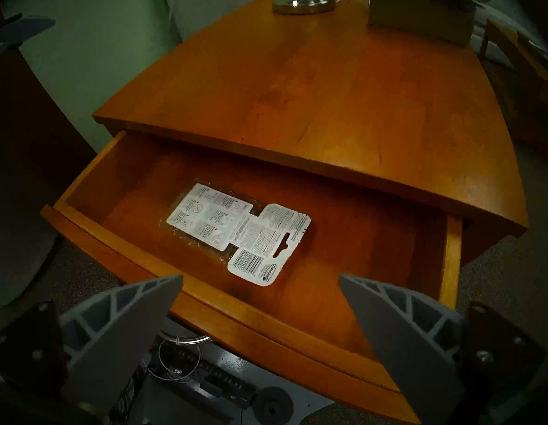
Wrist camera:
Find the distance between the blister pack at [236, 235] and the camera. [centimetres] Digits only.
25.5
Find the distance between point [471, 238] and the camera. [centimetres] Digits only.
20.0
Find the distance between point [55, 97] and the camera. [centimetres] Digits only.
47.5
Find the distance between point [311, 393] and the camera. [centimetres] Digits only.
50.8
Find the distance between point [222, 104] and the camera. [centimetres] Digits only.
27.3
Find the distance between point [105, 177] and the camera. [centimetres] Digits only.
30.1
